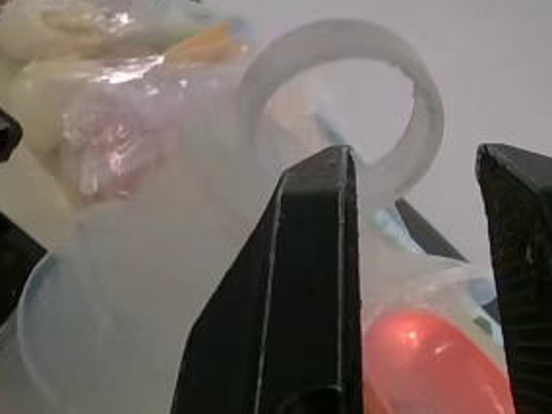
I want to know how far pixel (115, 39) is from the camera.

550 mm

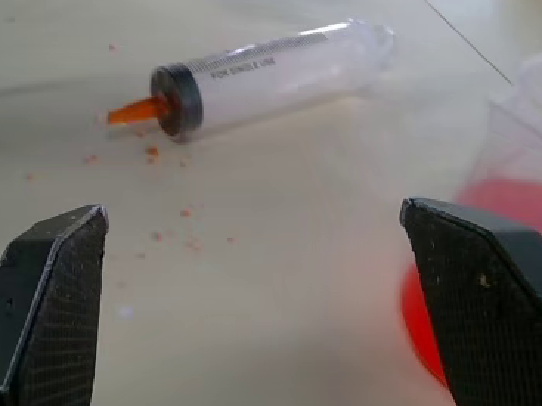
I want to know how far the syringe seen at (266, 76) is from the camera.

314 mm

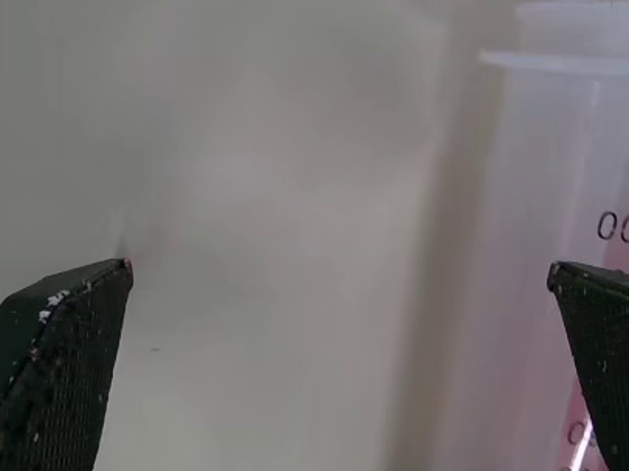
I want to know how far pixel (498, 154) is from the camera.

127 mm

